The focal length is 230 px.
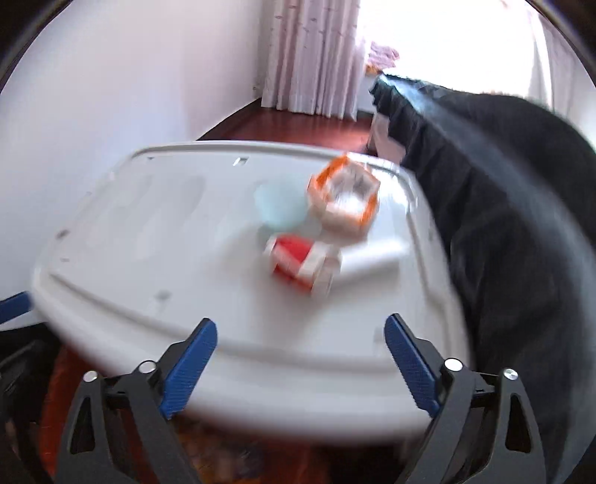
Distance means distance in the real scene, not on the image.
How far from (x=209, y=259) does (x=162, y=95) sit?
2.972 feet

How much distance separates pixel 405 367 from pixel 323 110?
77.91 inches

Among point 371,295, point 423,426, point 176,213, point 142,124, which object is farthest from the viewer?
point 142,124

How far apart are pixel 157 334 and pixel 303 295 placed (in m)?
0.149

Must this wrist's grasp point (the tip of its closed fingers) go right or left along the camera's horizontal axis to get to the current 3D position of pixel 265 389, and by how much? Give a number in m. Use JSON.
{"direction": "left", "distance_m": 0.029}

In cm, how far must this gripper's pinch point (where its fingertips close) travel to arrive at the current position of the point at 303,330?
7.3

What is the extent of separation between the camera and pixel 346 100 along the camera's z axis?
4.951 ft

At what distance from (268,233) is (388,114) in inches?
30.48

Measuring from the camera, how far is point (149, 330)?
17.8cm

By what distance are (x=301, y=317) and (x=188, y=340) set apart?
0.132m

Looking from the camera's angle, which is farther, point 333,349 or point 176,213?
point 176,213

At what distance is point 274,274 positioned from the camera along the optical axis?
0.231 metres

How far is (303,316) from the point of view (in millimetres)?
206

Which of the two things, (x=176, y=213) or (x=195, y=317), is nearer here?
(x=195, y=317)

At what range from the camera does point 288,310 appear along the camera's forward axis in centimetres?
20.8

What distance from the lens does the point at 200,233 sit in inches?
10.24

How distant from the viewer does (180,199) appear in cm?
30.0

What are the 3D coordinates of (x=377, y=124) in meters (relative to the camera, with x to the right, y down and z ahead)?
(0.424, -0.744, 1.058)

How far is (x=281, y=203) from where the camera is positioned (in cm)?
25.0

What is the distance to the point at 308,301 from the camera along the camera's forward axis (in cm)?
21.6

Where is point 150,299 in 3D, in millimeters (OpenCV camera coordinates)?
(-155, 42, 198)

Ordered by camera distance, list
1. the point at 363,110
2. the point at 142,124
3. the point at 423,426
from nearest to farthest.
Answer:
the point at 423,426, the point at 142,124, the point at 363,110

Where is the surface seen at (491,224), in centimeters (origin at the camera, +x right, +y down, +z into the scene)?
(21.9, -3.9, 19.2)

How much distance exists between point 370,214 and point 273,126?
147.8cm

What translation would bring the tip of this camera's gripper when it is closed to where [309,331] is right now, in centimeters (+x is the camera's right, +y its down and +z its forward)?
(0.7, 2.9, 6.7)

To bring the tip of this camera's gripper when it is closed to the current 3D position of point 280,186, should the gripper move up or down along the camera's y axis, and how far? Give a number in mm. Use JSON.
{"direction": "up", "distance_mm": 116}
